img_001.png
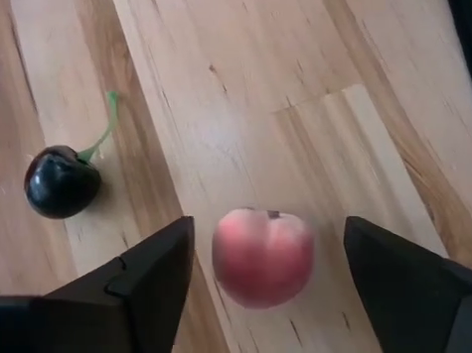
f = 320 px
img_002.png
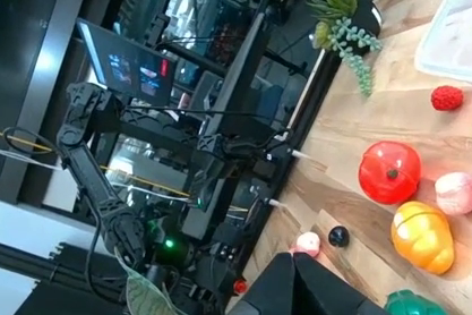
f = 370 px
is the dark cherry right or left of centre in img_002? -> right
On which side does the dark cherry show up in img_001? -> left
